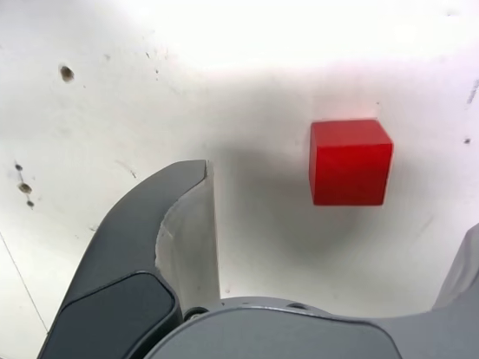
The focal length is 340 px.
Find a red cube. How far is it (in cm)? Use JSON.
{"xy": [351, 153], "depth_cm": 18.7}
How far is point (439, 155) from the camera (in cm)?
21.8
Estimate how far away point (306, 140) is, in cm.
22.8
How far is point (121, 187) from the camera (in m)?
0.276
